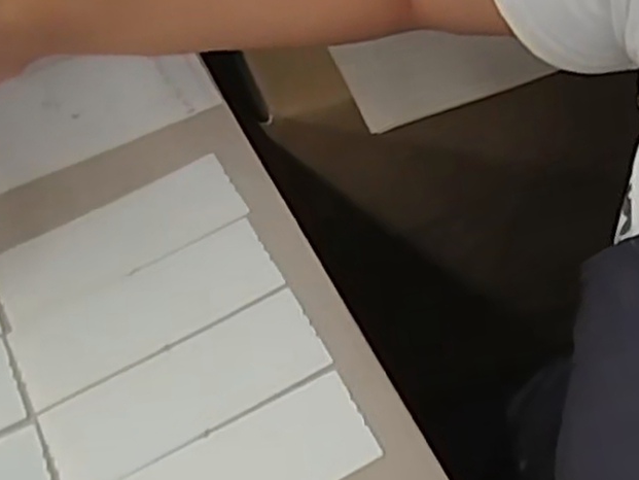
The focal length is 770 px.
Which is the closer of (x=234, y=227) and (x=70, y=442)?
(x=70, y=442)

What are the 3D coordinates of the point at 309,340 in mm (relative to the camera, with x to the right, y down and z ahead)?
(-5, 54, 414)

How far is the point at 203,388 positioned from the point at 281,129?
0.21 meters

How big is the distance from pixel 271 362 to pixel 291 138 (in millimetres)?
195

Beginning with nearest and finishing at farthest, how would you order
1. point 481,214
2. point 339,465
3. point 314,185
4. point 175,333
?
point 339,465, point 175,333, point 314,185, point 481,214

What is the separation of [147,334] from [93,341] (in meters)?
0.03

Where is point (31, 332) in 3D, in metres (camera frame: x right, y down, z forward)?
(-0.157, 0.050, 0.422)

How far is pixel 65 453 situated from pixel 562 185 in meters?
0.53

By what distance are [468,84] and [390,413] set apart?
24.7cm

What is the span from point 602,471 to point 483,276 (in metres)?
0.54

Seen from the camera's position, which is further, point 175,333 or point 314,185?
point 314,185

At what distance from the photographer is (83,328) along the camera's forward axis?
1.389 feet

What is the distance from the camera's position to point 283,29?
440 millimetres

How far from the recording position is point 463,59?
52.8 cm

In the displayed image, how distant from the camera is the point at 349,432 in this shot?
0.39 metres

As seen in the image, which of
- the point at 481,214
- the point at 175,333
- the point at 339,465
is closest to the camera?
the point at 339,465

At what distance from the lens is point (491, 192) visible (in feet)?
2.32

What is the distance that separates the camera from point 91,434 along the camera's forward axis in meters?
0.40

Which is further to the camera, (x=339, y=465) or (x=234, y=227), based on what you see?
(x=234, y=227)

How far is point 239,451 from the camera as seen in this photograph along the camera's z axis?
1.273ft

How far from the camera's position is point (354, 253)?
0.70 metres

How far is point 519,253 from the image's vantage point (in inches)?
32.14

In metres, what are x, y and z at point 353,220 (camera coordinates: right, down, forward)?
(0.029, -0.016, 0.662)
